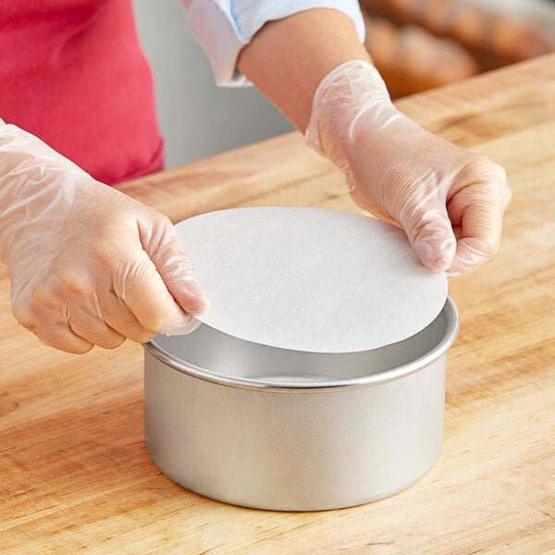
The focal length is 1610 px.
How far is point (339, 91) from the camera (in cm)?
97.6
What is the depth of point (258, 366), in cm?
88.8
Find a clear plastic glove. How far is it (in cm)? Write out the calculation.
Position in the image: (409, 171)
Edge pixels: (318, 86), (494, 252)
Span in the image = √((494 − 318)² + (252 − 86)²) = 242 px
Physical span ≈ 13.8 cm
Depth = focal length × physical span / span in the image = 1610 × 13.8 / 242 = 91.8 cm
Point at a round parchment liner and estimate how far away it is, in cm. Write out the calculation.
Position in the image: (311, 277)
Edge pixels: (187, 253), (444, 302)
Span in the image = √((444 − 187)² + (302 − 253)²) = 262 px
Physical span ≈ 13.2 cm
Depth = focal length × physical span / span in the image = 1610 × 13.2 / 262 = 81.1 cm
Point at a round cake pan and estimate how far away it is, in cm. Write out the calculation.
Position in the image: (297, 417)
Edge pixels: (144, 423), (441, 414)
Span in the image = √((441 − 144)² + (423 − 414)²) = 297 px
Physical span ≈ 14.6 cm
Depth = focal length × physical span / span in the image = 1610 × 14.6 / 297 = 79.1 cm
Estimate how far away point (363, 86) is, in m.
0.97
